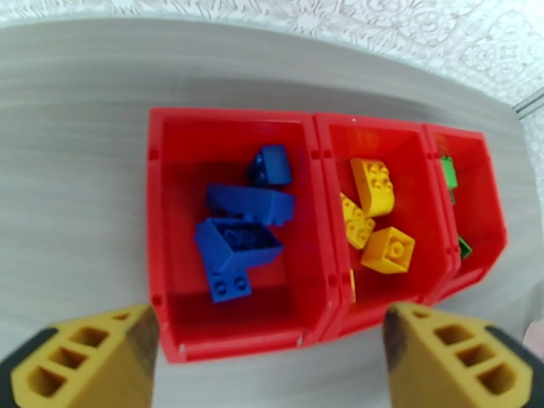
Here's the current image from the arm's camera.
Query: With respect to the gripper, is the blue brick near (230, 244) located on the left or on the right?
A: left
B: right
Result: A
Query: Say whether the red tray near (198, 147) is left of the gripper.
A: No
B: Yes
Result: B
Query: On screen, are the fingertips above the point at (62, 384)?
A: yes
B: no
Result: A
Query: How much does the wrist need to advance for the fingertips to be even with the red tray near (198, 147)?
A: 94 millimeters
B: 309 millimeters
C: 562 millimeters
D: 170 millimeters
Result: D
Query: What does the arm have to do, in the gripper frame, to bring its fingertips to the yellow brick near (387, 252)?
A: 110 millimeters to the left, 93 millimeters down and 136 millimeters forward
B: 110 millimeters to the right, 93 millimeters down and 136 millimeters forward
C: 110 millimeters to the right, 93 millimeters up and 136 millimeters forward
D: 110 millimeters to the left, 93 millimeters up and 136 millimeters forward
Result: B
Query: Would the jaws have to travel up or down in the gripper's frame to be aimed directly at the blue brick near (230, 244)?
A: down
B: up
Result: A
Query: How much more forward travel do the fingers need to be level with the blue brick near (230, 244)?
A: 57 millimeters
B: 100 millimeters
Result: B
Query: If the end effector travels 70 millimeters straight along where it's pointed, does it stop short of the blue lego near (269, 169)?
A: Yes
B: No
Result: A
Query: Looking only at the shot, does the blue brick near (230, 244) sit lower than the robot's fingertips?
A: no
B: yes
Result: A
